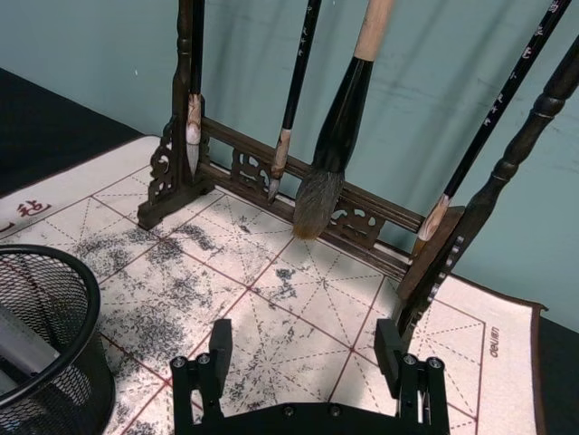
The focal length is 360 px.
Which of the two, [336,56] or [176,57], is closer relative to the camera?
[336,56]

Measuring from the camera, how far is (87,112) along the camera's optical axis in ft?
1.635

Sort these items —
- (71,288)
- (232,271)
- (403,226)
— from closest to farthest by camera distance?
1. (71,288)
2. (403,226)
3. (232,271)

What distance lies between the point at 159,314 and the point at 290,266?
0.411 ft

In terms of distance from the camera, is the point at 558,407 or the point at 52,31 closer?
the point at 558,407

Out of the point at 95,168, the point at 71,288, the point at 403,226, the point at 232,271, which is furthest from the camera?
the point at 95,168

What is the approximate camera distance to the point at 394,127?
343 mm

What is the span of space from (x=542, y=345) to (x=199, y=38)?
393 millimetres

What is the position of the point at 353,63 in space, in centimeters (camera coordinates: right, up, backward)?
(3.9, 9.0, -20.9)

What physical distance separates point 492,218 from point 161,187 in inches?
12.60

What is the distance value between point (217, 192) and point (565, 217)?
342mm

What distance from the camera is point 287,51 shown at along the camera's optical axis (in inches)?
13.89

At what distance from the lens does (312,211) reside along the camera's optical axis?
0.261m

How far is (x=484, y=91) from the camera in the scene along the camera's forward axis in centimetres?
29.7

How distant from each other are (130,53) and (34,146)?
159 millimetres

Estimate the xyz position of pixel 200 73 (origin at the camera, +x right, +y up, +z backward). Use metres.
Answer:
(-0.068, 0.112, -0.277)

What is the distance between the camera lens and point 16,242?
304 millimetres

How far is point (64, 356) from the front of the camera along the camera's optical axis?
0.146 meters

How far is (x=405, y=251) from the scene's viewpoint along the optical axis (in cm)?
36.3

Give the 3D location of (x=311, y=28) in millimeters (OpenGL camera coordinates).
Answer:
(15, 117, -220)

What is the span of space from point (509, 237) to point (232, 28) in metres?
0.347

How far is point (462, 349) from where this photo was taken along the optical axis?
0.991 ft

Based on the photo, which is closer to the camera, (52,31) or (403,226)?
(403,226)
